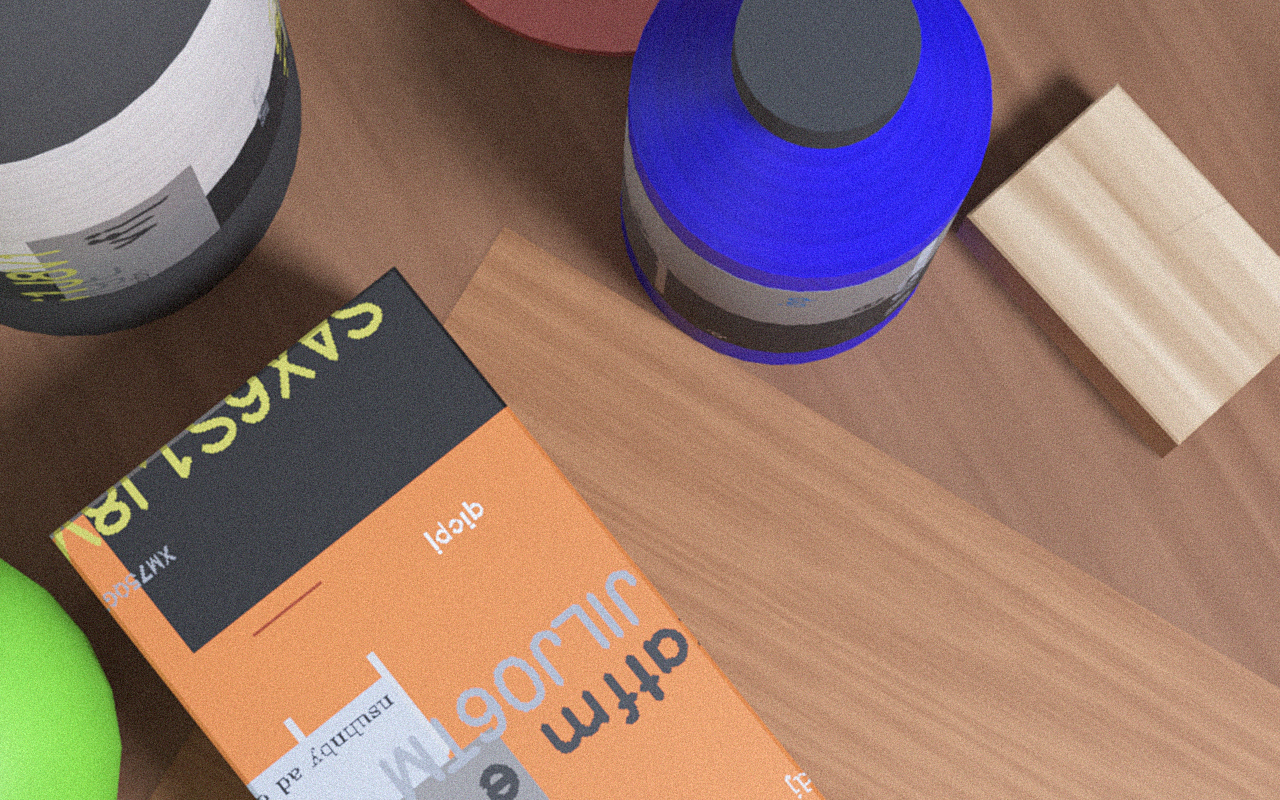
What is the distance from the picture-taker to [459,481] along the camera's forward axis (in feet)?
2.19

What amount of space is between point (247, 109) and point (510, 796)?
12.8 cm

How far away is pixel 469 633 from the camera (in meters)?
0.66

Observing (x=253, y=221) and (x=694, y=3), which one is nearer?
(x=694, y=3)

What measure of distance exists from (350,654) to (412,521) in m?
0.03

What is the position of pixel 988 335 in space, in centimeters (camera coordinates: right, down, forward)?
(6.8, -1.3, 73.9)

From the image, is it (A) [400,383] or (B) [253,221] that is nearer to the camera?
(A) [400,383]

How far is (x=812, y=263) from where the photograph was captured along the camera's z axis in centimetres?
64.0

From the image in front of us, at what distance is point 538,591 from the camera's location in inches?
26.17

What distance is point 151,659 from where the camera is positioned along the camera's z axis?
2.171ft

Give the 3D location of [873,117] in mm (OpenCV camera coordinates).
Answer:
(37, -45, 605)

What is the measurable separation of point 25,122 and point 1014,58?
25.0cm

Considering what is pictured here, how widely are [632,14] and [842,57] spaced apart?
0.466ft

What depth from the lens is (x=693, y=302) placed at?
2.298ft

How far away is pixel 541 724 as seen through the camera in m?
0.66

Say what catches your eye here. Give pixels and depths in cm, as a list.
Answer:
- block (1134,269): 72.0 cm

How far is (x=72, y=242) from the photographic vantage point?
0.65 m

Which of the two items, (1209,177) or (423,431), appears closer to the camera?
(423,431)
